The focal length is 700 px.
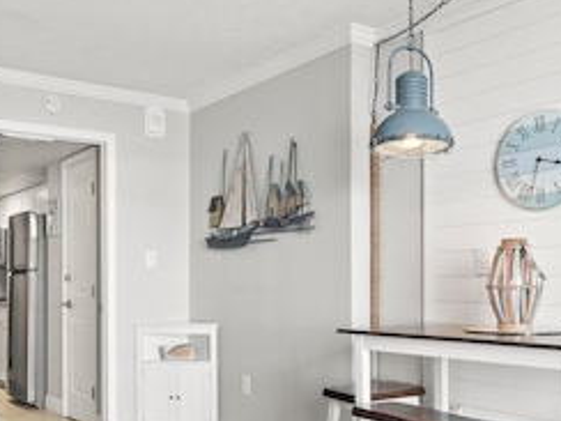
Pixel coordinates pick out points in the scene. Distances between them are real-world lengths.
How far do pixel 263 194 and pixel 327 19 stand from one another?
1.16 meters

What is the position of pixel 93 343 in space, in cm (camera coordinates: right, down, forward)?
(-139, 99, 500)

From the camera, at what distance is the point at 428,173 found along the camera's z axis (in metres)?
3.45

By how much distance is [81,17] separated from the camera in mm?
3481

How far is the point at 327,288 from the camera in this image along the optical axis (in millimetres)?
3792

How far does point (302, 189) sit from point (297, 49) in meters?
0.79

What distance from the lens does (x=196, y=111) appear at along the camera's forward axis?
503 centimetres

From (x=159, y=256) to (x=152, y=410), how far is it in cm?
108

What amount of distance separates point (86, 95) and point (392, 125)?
269 cm

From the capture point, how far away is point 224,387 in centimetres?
454

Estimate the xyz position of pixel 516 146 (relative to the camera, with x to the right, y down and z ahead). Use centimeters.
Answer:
(100, -26, 308)

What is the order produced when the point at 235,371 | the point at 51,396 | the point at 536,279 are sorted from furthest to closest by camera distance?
the point at 51,396 > the point at 235,371 > the point at 536,279

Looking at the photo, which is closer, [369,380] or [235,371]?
[369,380]

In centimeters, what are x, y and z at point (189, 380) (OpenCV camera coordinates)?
(-61, 114, 454)

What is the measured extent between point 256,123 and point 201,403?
6.11 ft

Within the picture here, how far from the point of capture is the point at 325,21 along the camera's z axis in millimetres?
3655

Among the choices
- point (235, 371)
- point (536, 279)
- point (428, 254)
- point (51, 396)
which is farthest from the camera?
point (51, 396)

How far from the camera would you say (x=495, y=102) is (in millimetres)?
3198

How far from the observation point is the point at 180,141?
508cm

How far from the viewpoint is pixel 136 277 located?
4797mm

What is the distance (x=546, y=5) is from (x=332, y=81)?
1172 millimetres

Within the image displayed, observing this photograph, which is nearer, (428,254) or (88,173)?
(428,254)

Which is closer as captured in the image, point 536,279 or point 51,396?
point 536,279
